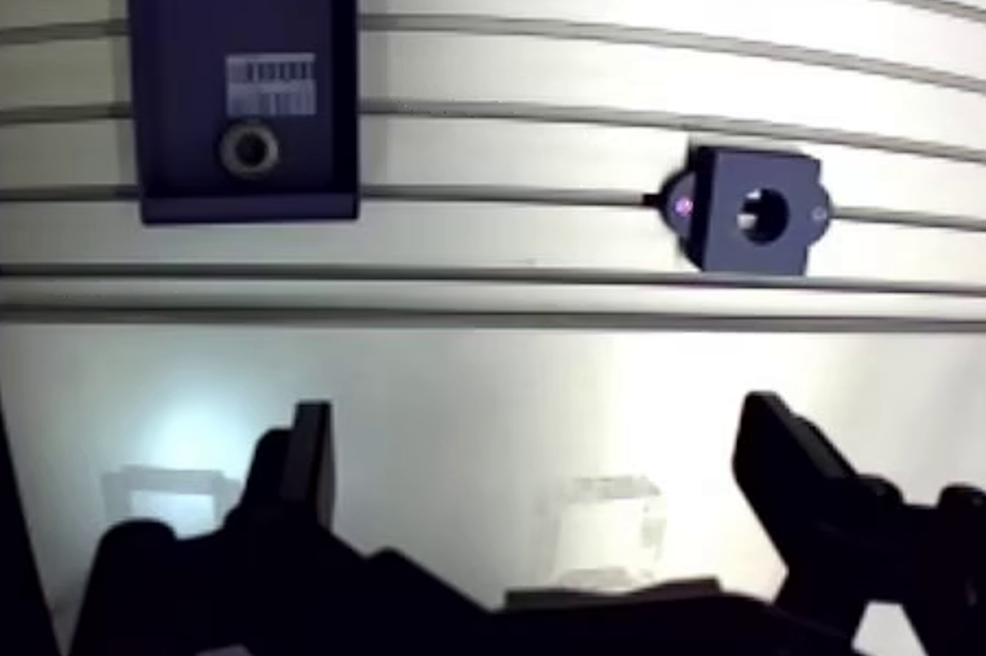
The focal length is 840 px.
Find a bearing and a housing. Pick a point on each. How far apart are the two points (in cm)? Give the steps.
Bearing: pixel (250, 149), depth: about 46.8 cm
Housing: pixel (788, 230), depth: about 47.3 cm
Difference across the image: about 32.7 cm
Depth difference = 47.3 - 46.8 = 0.5 cm
Distance = sqrt(difference across the image^2 + depth difference^2) = sqrt(32.7^2 + 0.5^2) = 32.7 cm
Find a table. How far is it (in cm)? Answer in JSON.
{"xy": [562, 36], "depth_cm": 46.0}
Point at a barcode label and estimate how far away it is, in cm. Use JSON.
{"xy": [270, 84], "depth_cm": 45.8}
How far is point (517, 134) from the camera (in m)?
0.477
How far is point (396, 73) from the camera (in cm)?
46.4
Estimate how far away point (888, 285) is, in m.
0.517
